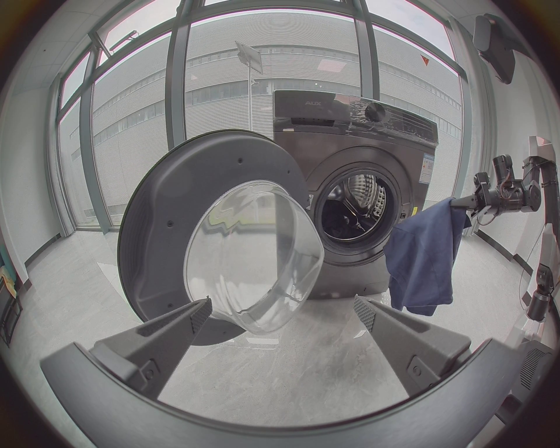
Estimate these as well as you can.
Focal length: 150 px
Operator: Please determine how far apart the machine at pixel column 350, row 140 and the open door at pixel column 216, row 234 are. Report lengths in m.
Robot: 0.424 meters
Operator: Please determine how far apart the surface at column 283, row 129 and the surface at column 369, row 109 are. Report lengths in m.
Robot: 0.254 meters
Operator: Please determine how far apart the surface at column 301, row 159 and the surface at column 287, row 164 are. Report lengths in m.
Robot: 0.141 meters
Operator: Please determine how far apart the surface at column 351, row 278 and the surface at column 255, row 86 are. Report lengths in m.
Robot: 1.396 meters
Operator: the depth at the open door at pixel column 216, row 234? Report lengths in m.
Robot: 0.204 meters
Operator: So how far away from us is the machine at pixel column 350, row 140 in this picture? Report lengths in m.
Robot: 0.378 meters
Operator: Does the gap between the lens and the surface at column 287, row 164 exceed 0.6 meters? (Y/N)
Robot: N
